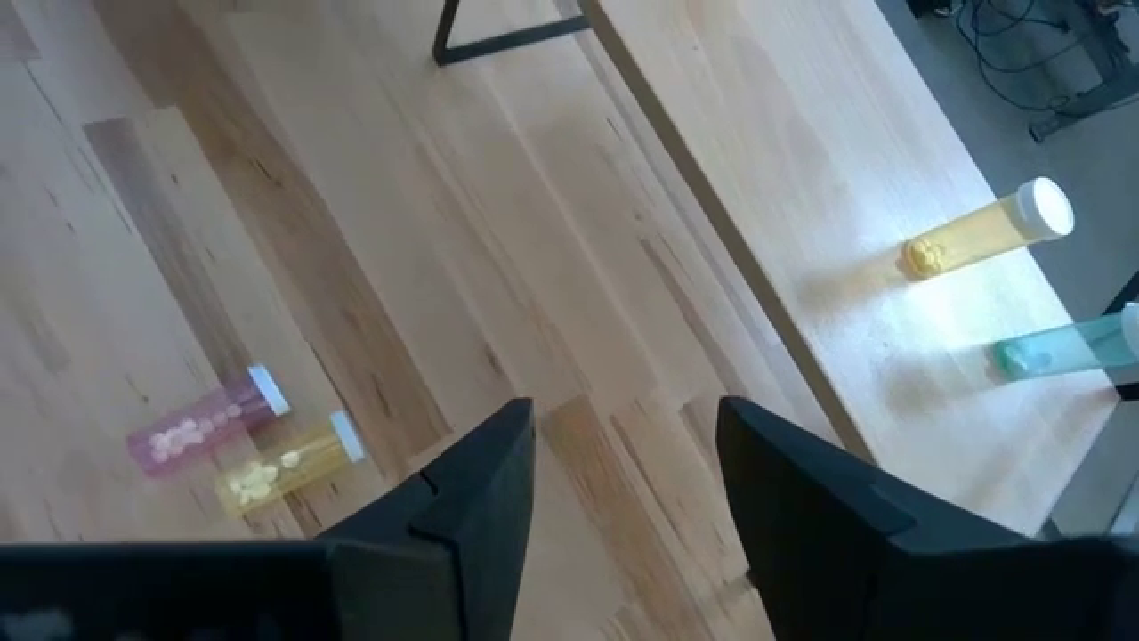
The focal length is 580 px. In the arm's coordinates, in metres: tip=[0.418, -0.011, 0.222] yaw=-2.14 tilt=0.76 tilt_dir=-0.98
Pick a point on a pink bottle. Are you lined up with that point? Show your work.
Pink bottle: pixel (242, 403)
Spot straight below the gripper: (451, 478)
Offset right in the picture ≈ -0.105 m
Offset up in the picture ≈ 0.032 m
Picture right, in the arm's axes = (cos(yaw), sin(yaw)) = (cos(-2.14), sin(-2.14)) = (-0.539, -0.842)
Picture up, in the arm's axes = (-sin(yaw), cos(yaw)) = (0.842, -0.539)
Move = offset right · picture right + offset up · picture up = -0.105 · (-0.539, -0.842) + 0.032 · (0.842, -0.539) = (0.084, 0.071) m
Goal = tip + move = (0.418, -0.011) + (0.084, 0.071) = (0.502, 0.060) m
Length of the move = √(0.084² + 0.071²) = 0.110 m
Lined up (within 0.02 m)? 0.110 ≥ 0.02, so no
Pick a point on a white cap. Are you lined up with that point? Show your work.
White cap: pixel (1045, 221)
Spot straight below the gripper: (451, 478)
Offset right in the picture ≈ 0.205 m
Offset up in the picture ≈ 0.098 m
Picture right, in the arm's axes = (cos(yaw), sin(yaw)) = (cos(-2.14), sin(-2.14)) = (-0.539, -0.842)
Picture up, in the arm's axes = (-sin(yaw), cos(yaw)) = (0.842, -0.539)
Move = offset right · picture right + offset up · picture up = 0.205 · (-0.539, -0.842) + 0.098 · (0.842, -0.539) = (-0.028, -0.225) m
Goal = tip + move = (0.418, -0.011) + (-0.028, -0.225) = (0.390, -0.236) m
Length of the move = √((-0.028)² + (-0.225)²) = 0.227 m
Lined up (within 0.02 m)? 0.227 ≥ 0.02, so no
